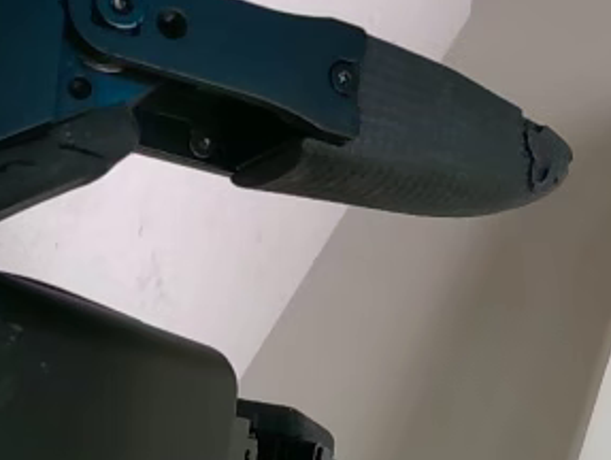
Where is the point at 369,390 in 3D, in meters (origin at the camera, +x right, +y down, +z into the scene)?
(0.054, 0.142, 0.783)

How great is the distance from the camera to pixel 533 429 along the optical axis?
0.775 m

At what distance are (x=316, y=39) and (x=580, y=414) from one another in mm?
746

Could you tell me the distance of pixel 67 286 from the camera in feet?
1.288

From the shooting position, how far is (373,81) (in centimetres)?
10.2

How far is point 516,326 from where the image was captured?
82.5 centimetres

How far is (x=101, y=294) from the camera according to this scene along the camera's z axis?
0.425m

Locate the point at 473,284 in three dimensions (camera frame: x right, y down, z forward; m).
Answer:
(0.157, 0.050, 0.845)

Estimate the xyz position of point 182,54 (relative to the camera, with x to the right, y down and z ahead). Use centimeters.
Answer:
(-1.3, -1.9, 8.8)

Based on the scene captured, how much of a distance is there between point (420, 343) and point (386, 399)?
6.4cm

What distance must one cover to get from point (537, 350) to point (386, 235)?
0.566 feet

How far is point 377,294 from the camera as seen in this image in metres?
0.831

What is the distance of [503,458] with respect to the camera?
76.0 cm

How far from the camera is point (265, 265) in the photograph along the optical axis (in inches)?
25.39

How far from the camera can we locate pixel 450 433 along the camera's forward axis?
76.9 cm

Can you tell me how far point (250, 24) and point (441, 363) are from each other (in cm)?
73.4
